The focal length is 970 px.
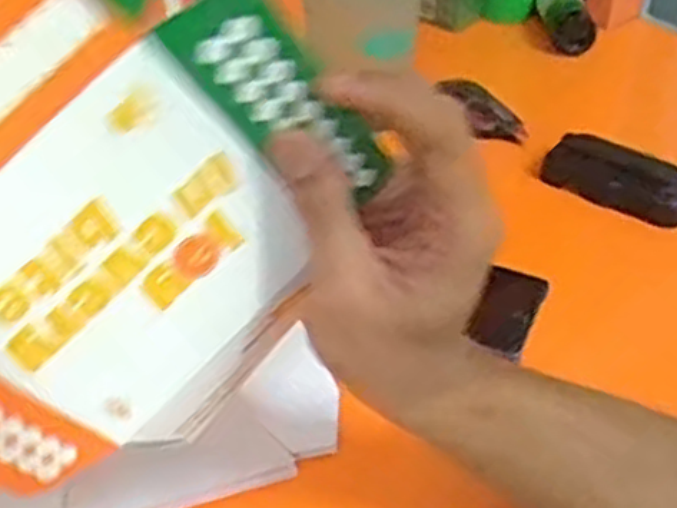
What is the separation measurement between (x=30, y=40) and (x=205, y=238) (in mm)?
88

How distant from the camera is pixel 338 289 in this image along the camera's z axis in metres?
0.340

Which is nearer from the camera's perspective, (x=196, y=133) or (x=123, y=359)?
(x=196, y=133)

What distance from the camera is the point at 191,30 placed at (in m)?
0.288

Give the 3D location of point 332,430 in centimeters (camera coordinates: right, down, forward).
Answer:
(-0.3, 8.8, 48.1)

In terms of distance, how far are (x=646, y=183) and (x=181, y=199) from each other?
429 millimetres

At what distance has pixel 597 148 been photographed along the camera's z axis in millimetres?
675

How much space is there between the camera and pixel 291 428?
1.583ft

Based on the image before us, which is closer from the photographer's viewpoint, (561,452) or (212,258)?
(212,258)

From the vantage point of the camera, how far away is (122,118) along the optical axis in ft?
0.964

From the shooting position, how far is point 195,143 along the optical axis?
0.311m

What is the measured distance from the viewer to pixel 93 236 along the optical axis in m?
0.309

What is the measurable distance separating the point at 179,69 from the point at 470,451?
192 mm

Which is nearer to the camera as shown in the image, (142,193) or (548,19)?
(142,193)

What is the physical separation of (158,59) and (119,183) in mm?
40

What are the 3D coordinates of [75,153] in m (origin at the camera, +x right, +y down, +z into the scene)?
(-0.076, -0.028, 0.293)

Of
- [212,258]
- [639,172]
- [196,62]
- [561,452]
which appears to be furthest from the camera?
[639,172]

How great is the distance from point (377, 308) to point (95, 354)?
0.339 feet

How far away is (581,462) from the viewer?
39.2 centimetres

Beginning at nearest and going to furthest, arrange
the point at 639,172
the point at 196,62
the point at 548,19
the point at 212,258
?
the point at 196,62 < the point at 212,258 < the point at 639,172 < the point at 548,19

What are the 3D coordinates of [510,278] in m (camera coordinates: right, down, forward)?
(0.105, 0.015, 0.590)

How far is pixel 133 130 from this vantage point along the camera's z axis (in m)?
0.298

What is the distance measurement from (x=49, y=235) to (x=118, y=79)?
0.172 feet
